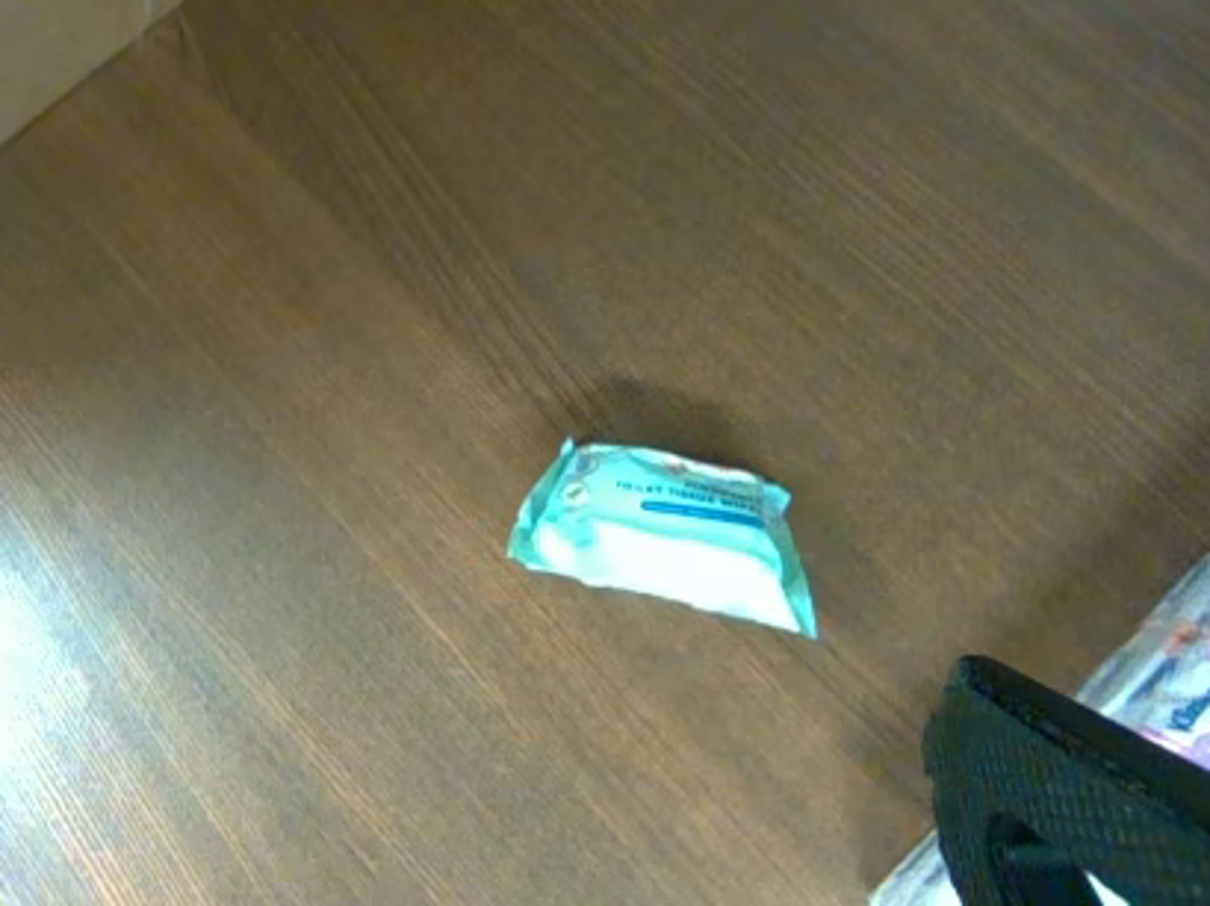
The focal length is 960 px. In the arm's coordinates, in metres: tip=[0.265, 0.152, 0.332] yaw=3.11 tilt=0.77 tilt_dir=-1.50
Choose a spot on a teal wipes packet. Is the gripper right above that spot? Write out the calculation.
Teal wipes packet: pixel (656, 523)
Spot straight below the gripper: (532, 692)
Gap right in the image ≈ 0.052 m
Gap up in the image ≈ 0.067 m
Image right, in the arm's axes = (cos(yaw), sin(yaw)) = (cos(3.11), sin(3.11)) = (-1.000, 0.032)
Image up, in the arm's axes = (-sin(yaw), cos(yaw)) = (-0.032, -1.000)
Move = gap right * image right + gap up * image up = 0.052 * (-1.000, 0.032) + 0.067 * (-0.032, -1.000) = (-0.054, -0.065) m
Goal = tip + move = (0.265, 0.152) + (-0.054, -0.065) = (0.211, 0.087) m
Length of the move = sqrt((-0.054)^2 + (-0.065)^2) = 0.085 m
Lined up (within 0.02 m)? 0.085 >= 0.02, so no
